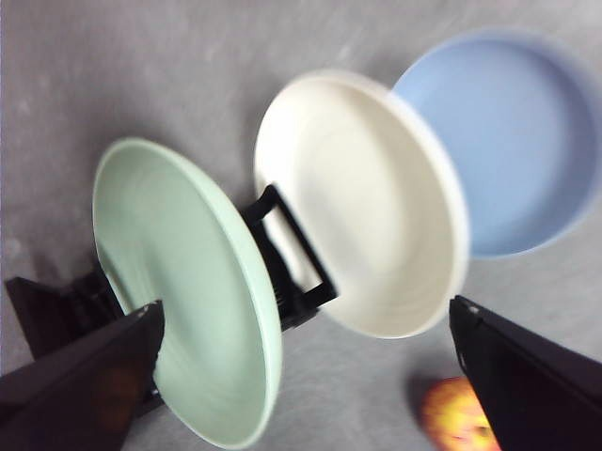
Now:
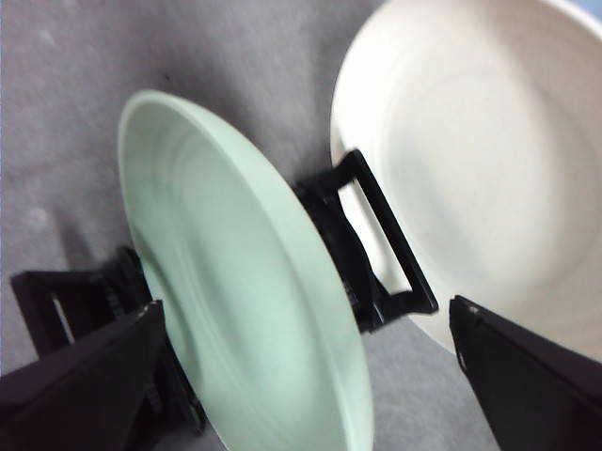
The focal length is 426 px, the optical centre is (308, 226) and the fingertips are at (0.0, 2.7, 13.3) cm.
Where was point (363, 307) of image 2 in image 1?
[287, 306]
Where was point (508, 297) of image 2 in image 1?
[384, 280]
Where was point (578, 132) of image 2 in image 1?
[406, 162]
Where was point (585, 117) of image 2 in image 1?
[407, 152]
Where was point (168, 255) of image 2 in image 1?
[128, 269]
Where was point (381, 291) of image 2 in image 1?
[300, 291]
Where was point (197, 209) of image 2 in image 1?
[154, 226]
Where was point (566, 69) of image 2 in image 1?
[393, 125]
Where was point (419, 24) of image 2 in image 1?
[309, 100]
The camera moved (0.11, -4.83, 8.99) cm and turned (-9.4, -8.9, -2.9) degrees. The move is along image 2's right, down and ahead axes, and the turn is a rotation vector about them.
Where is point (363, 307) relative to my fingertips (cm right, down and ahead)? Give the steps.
Match in image 1: (287, 306)
Lens distortion: small
With the camera's turn undone = (287, 306) rotated by (9.4, 8.9, 2.9) degrees = (351, 236)
Parallax in y = 236 − 307 = -71 px
Pixels from centre = 236 − 226 = 10 px
Depth = (focal length × move down − pixels from centre × move ahead) ÷ parallax = (426 × (-4.83) − 10 × 8.99) ÷ (-71) = (-2057.58 − 89.9) ÷ (-71) = -2147.48 ÷ (-71) = 30.2 cm
Right of the camera = (x − centre x) × depth ÷ focal length = (363 − 308) × 30.2 ÷ 426 = 3.9 cm
Down from the camera = (y − centre y) × depth ÷ focal length = (307 − 226) × 30.2 ÷ 426 = 5.7 cm
Offset = (right, down, depth) − fingertips = (3.9, 5.7, 30.2) − (0.0, 2.7, 13.3) = (3.9, 3.0, 16.9) cm
Between the fingers? no
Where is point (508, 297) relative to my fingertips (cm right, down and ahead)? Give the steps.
Match in image 1: (384, 280)
Lens distortion: small
With the camera's turn undone = (384, 280) rotated by (9.4, 8.9, 2.9) degrees = (453, 216)
Parallax in y = 216 − 297 = -81 px
Pixels from centre = 216 − 226 = -10 px
Depth = (focal length × move down − pixels from centre × move ahead) ÷ parallax = (426 × (-4.83) − (-10) × 8.99) ÷ (-81) = (-2057.58 − (-89.9)) ÷ (-81) = -1967.68 ÷ (-81) = 24.3 cm
Right of the camera = (x − centre x) × depth ÷ focal length = (508 − 308) × 24.3 ÷ 426 = 11.4 cm
Down from the camera = (y − centre y) × depth ÷ focal length = (297 − 226) × 24.3 ÷ 426 = 4.0 cm
Offset = (right, down, depth) − fingertips = (11.4, 4.0, 24.3) − (0.0, 2.7, 13.3) = (11.4, 1.3, 11.0) cm
Between the fingers? no
